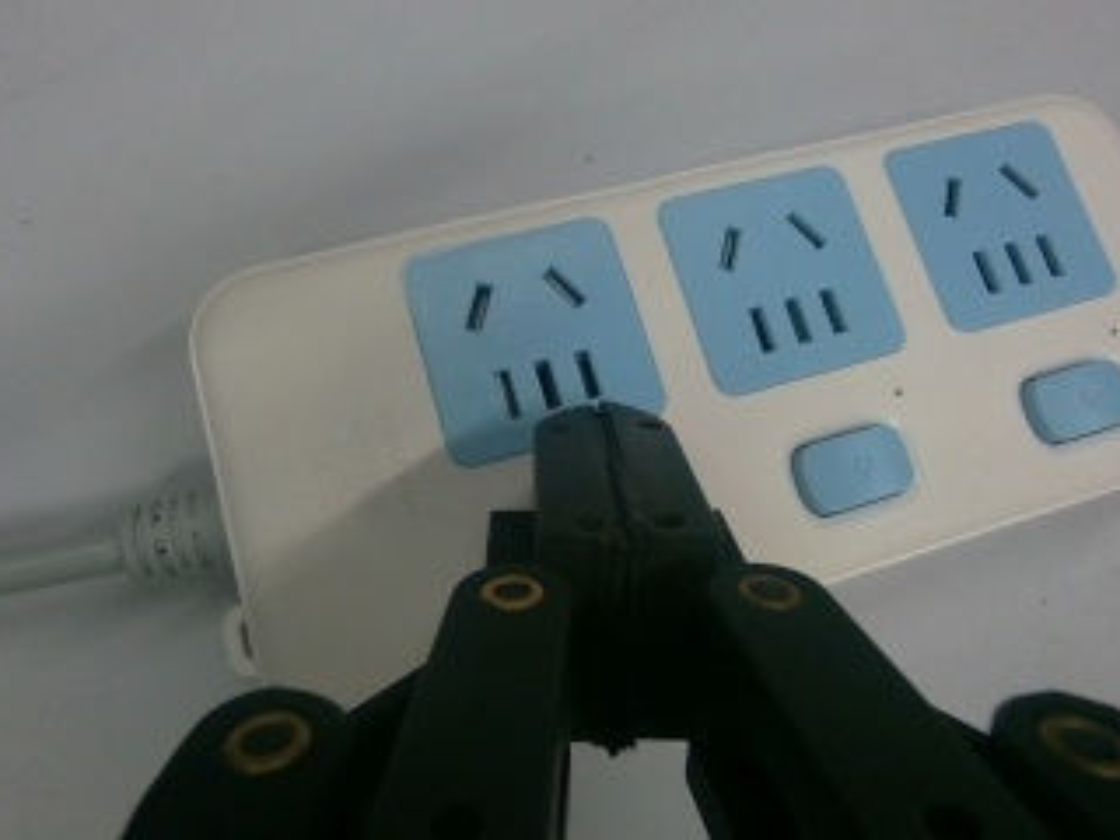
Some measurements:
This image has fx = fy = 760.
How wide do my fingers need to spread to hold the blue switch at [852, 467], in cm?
Roughly 1 centimetre.
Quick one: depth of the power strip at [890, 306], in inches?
The camera is 5 inches from the power strip at [890, 306].
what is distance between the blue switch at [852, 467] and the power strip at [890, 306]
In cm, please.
I get 3 centimetres.
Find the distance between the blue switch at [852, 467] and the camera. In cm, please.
Somewhere near 12 centimetres.
